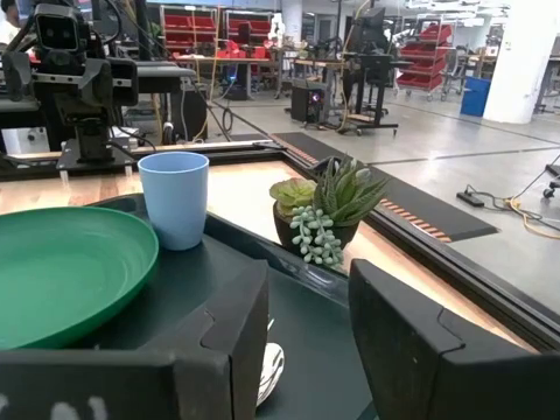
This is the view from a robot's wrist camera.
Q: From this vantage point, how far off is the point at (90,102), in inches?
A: 19.6 in.
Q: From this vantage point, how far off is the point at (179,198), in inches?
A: 16.2 in.
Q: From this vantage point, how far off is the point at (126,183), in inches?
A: 24.6 in.
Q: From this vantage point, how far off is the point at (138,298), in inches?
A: 14.1 in.
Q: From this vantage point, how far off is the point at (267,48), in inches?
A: 153.8 in.
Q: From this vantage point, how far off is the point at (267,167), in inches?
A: 29.3 in.
